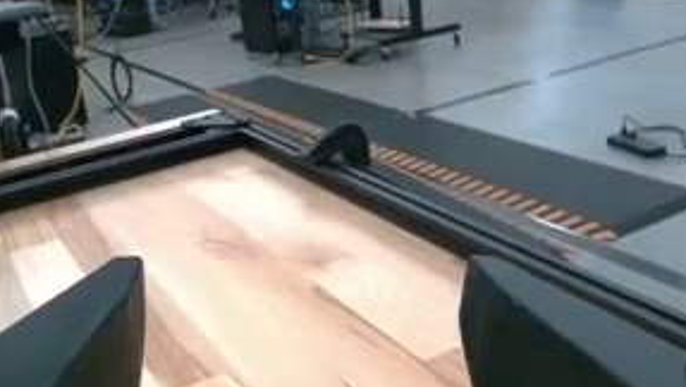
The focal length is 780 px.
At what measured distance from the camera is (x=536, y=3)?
6.19 metres

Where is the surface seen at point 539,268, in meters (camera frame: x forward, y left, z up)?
(0.511, -0.120, -0.047)

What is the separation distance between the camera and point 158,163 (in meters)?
0.84

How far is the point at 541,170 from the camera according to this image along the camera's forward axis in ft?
11.61

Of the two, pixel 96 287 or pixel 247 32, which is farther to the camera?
pixel 247 32

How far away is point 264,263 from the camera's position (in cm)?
58.4

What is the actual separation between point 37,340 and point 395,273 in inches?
18.98

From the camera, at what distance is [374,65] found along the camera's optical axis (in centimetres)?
549.0

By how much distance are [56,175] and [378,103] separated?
394.1 cm

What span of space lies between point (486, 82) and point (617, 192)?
1730 mm

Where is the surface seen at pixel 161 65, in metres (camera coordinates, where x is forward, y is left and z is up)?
(5.693, 1.368, 0.959)

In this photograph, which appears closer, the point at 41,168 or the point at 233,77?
the point at 41,168

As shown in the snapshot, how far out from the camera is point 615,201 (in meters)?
3.19

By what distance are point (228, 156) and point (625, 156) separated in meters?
3.07

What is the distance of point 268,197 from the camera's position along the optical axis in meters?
0.72

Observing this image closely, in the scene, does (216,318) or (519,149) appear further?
(519,149)

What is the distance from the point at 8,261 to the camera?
2.046ft

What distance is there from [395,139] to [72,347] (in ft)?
13.23

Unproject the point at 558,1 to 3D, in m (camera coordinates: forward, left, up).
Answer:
(6.174, -1.620, 1.478)

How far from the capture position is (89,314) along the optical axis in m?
0.08

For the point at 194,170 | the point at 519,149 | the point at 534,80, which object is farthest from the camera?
the point at 534,80

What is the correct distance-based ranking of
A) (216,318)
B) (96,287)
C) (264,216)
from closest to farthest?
(96,287), (216,318), (264,216)

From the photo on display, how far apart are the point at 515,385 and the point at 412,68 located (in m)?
5.31
